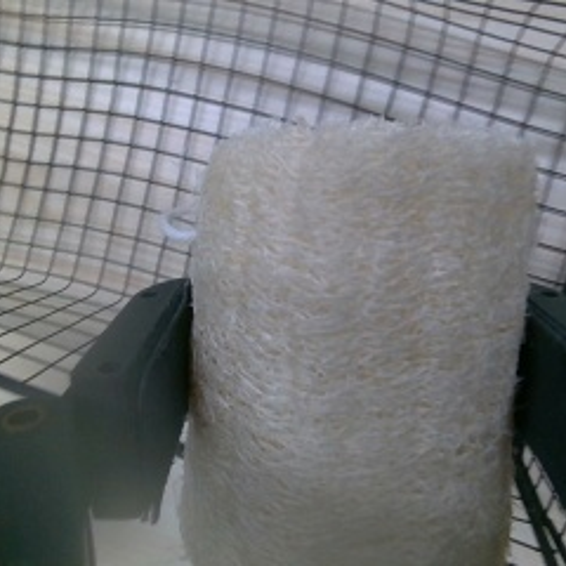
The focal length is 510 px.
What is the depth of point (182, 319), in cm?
8.9
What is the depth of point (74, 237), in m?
0.234
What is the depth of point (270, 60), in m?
0.202
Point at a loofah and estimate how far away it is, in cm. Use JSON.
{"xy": [364, 225], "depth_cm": 7.2}
